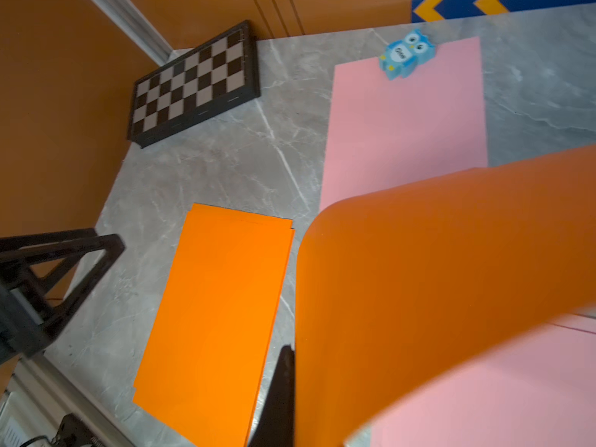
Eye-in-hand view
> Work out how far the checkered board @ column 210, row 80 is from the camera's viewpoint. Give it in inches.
about 20.2 in
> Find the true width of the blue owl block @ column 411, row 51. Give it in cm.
about 5.2 cm
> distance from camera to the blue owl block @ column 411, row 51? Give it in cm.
about 38.5 cm
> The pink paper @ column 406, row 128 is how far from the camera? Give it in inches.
about 14.7 in
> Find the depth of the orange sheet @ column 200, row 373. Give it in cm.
about 38.1 cm
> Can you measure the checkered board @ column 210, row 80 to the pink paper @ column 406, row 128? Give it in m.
about 0.383 m
